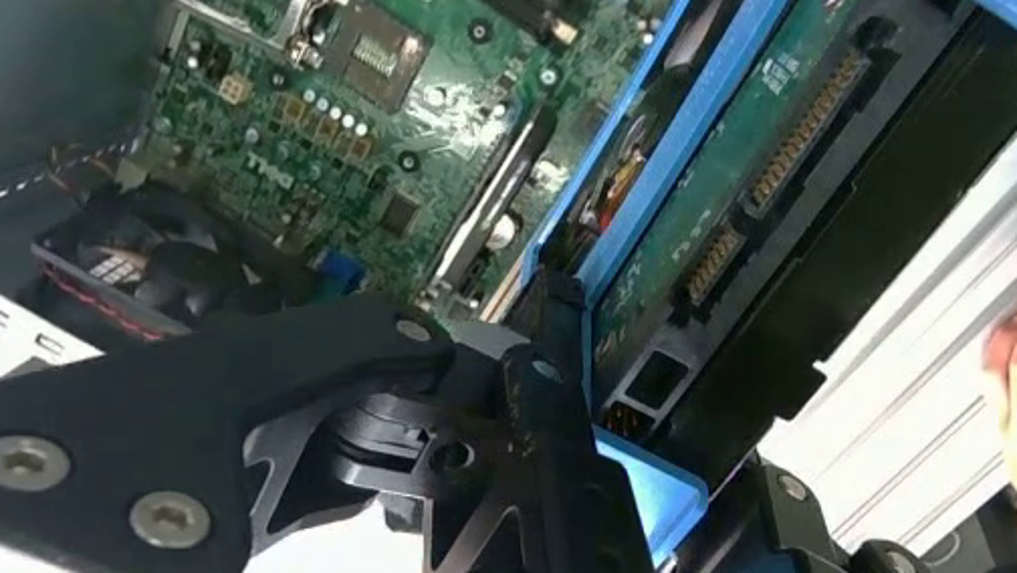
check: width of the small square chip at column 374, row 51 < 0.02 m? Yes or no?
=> No.
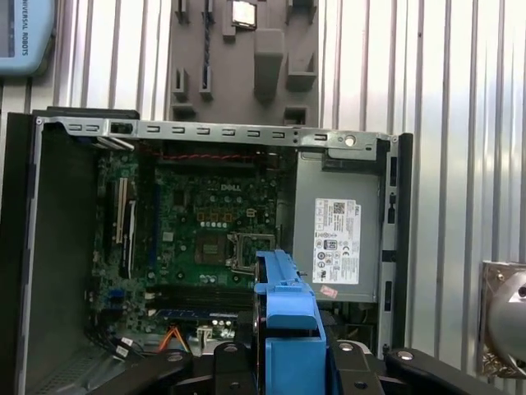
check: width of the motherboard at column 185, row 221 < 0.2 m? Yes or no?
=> No.
